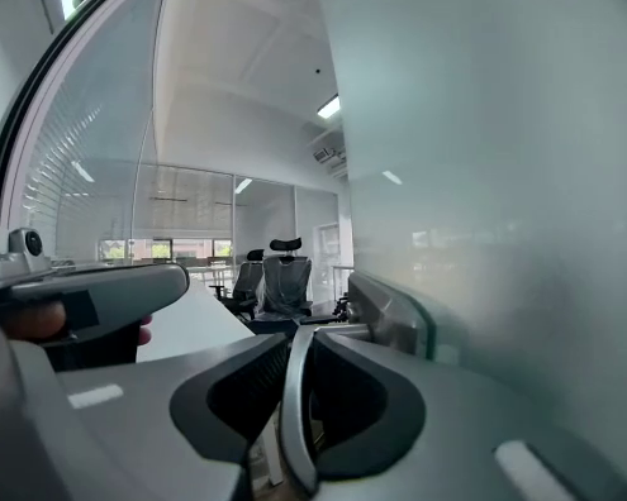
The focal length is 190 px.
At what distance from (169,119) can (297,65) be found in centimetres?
215.6

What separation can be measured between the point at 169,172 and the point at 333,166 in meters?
3.376

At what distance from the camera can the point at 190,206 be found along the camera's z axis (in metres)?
2.660

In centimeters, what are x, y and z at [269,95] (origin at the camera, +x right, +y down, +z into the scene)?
(-73.8, -263.9, 264.7)

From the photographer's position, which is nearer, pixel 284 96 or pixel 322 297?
pixel 284 96

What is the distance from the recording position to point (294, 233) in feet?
12.179

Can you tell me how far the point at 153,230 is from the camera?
2.346m

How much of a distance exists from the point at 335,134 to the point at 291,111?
1.234 metres

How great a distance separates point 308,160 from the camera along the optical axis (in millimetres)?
3864

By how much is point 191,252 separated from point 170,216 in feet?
2.128

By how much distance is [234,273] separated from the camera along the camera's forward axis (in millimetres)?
3092

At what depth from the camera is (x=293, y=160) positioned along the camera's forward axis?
3637 millimetres

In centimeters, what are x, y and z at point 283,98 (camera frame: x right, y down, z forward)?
(-51.3, -265.7, 275.5)

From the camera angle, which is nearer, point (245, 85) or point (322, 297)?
point (245, 85)

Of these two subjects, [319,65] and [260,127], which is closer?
[319,65]

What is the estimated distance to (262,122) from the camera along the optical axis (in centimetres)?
317.8

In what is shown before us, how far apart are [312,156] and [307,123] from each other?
2.500 feet

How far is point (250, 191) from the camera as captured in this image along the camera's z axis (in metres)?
3.143

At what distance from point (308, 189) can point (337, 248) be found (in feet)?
5.015

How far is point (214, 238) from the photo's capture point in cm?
289.3

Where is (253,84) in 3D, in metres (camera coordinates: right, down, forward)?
(-0.925, -2.631, 2.343)
